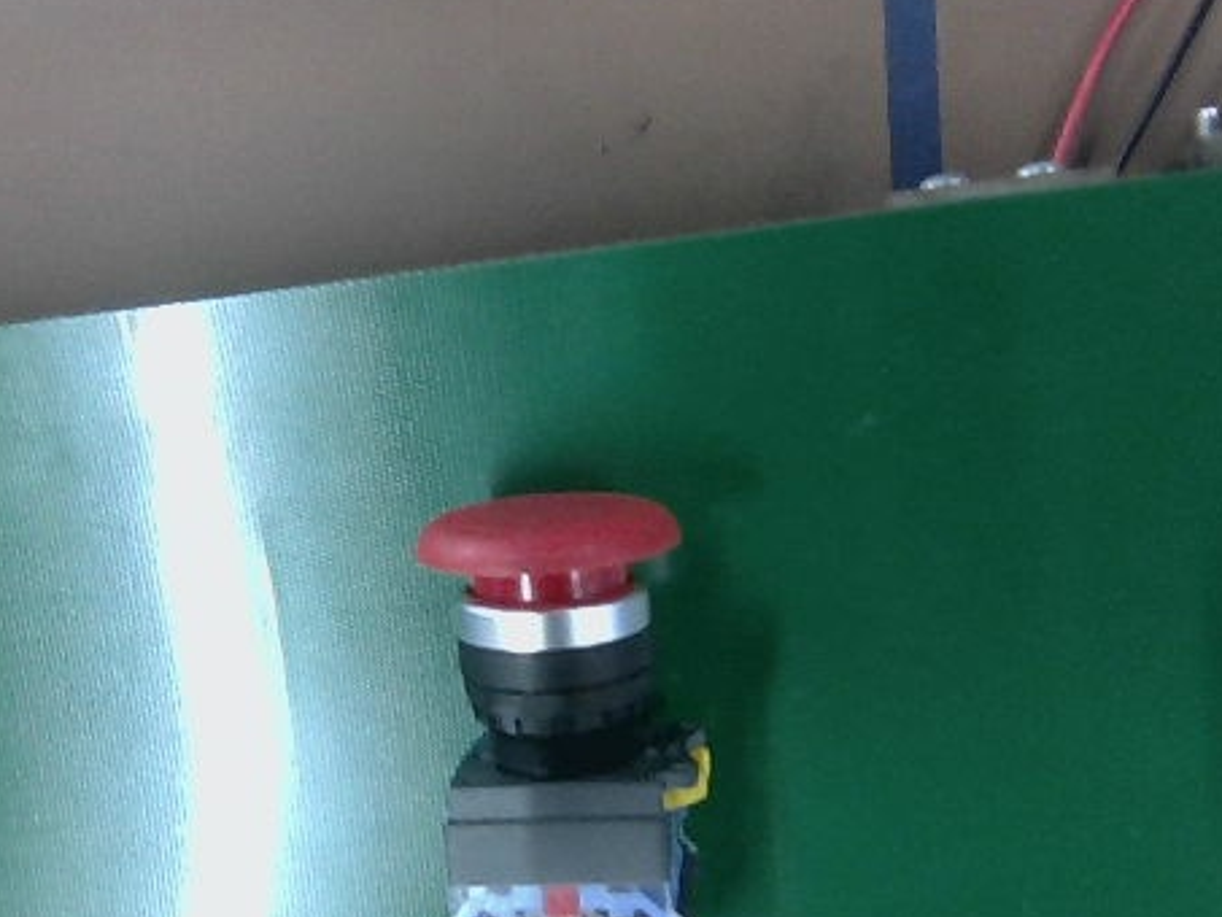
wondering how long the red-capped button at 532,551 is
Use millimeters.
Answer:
38
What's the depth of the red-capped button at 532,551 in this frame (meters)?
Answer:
0.176
